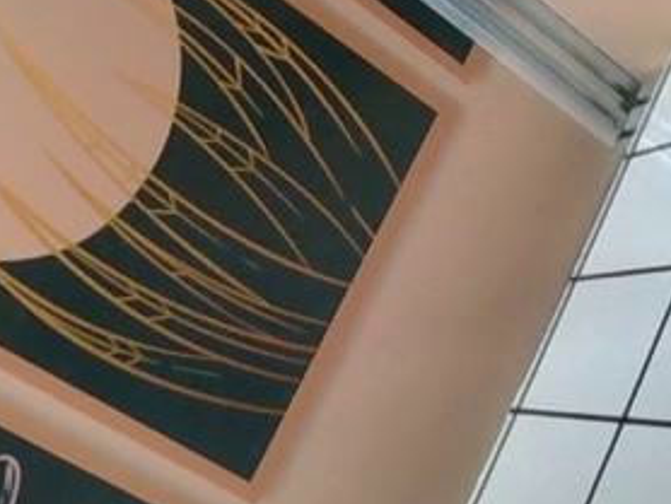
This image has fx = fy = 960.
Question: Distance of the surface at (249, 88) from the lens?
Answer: roughly 0.670 m

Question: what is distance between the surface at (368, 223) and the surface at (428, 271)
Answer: roughly 0.058 m

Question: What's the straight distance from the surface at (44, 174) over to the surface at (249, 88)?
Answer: roughly 0.155 m

